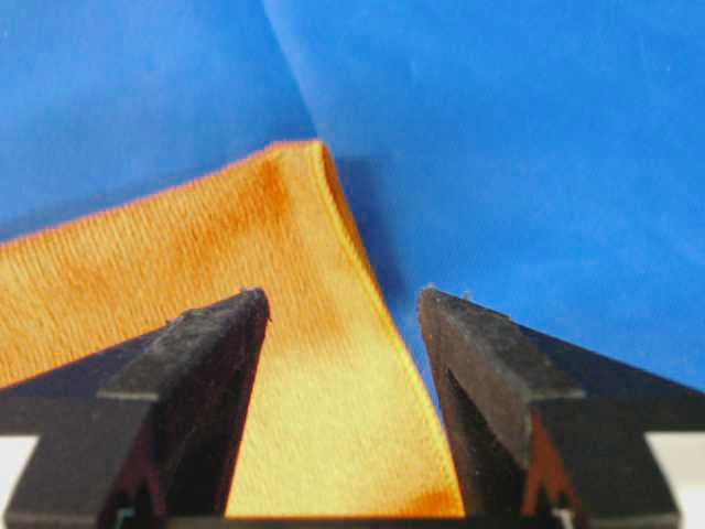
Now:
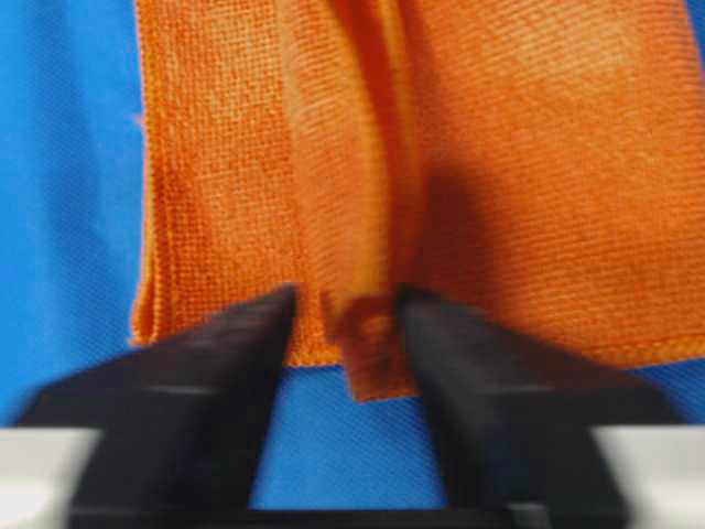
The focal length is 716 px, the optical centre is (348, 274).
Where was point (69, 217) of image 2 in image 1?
out of view
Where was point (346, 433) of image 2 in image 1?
out of view
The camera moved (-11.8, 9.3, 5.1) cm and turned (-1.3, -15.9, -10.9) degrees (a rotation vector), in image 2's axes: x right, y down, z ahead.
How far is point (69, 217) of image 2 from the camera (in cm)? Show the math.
Match in image 1: out of view, so can't triangulate
Depth: about 19.7 cm
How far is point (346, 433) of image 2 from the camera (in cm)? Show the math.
Match in image 1: out of view, so can't triangulate
Depth: about 18.1 cm
